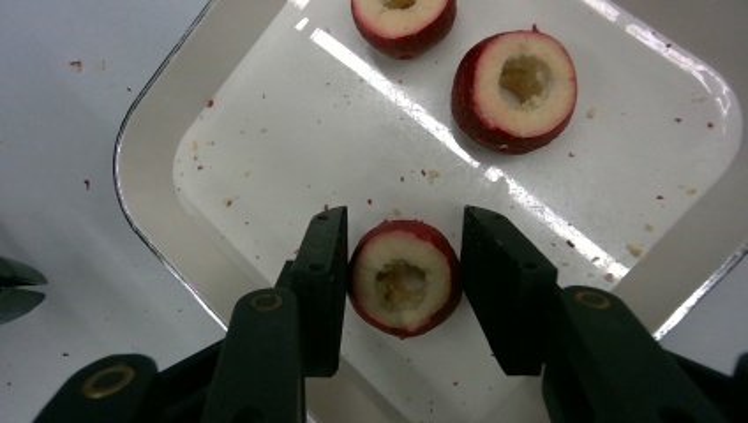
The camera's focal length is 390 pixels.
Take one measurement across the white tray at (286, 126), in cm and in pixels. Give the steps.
Physical span ≈ 17.6 cm
Edges: (117, 155), (729, 167)
Span in the image = sqrt((729 - 117)^2 + (167 - 155)^2) = 612 px
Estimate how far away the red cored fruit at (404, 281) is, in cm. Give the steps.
Physical span ≈ 2.6 cm
Edges: (404, 221), (404, 337)
Span in the image = 337 - 221 = 116 px
Distance = focal length * physical span / span in the image = 390 * 2.6 / 116 = 8.7 cm
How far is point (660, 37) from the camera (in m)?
0.10
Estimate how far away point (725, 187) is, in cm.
9.7
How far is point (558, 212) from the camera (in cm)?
10.8
